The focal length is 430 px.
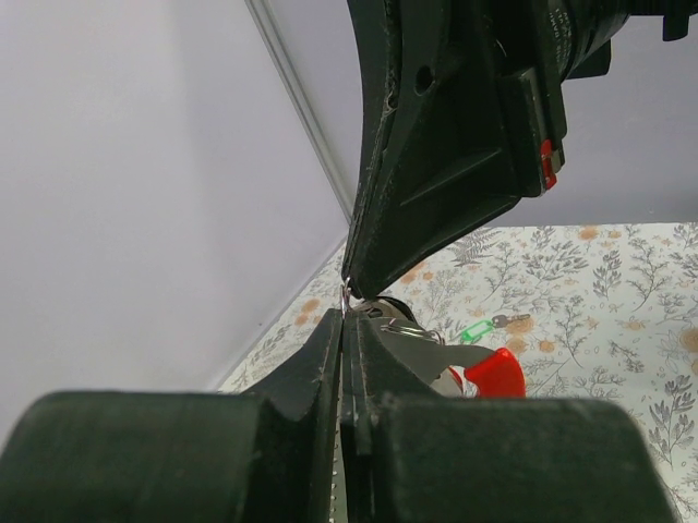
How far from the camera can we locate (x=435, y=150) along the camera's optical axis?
16.2 cm

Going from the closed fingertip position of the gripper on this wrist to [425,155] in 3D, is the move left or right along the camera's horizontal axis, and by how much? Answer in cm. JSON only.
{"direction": "right", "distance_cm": 3.2}

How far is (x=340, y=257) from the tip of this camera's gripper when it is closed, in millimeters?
810

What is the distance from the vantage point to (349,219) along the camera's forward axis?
3.492 ft

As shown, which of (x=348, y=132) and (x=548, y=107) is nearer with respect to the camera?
(x=548, y=107)

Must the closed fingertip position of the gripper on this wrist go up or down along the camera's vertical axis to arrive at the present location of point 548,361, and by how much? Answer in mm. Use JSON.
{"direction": "down", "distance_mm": 101}

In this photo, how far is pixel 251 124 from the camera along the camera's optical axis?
2.742 feet

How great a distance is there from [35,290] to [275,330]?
1.291 ft

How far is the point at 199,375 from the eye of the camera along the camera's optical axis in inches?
30.04

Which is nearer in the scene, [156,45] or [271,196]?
[156,45]

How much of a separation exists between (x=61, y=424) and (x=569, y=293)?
26.39 inches

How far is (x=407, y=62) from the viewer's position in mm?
150

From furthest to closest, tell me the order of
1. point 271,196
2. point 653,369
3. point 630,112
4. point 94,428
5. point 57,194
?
point 271,196
point 630,112
point 57,194
point 653,369
point 94,428

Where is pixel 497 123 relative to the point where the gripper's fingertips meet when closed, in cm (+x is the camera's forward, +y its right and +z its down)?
(1.0, 5.9, -7.3)

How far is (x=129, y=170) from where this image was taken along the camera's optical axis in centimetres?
66.1

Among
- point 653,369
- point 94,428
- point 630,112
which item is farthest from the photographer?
point 630,112

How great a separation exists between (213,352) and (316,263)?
31.7 cm

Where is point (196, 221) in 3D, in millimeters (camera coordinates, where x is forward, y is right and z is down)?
(753, -275, -81)

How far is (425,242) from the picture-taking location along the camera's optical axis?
0.558 feet

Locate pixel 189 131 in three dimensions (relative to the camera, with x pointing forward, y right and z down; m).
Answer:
(0.735, -0.283, -0.237)

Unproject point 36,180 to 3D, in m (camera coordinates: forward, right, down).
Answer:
(0.567, -0.427, -0.118)

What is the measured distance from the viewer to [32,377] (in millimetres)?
569

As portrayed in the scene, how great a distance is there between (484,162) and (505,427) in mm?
149

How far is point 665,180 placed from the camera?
2.157 feet

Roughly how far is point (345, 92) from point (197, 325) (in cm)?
54.0

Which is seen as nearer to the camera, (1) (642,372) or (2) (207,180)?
(1) (642,372)

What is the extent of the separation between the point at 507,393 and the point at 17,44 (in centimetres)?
71.7
